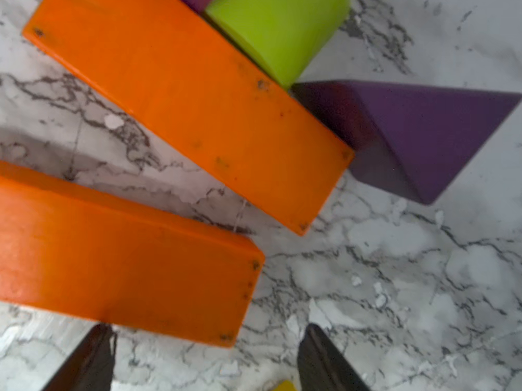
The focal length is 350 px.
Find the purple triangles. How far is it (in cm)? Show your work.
Position in the image: (418, 130)
Endpoints: (399, 195), (408, 84)
Apparent size = sqrt((408 - 399)^2 + (195 - 84)^2) = 111 px
True size ≈ 2.9 cm
Depth = focal length * true size / apparent size = 350 * 2.9 / 111 = 9.1 cm
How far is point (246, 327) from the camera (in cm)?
11.8
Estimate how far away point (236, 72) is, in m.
0.091
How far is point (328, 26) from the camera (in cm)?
9.6
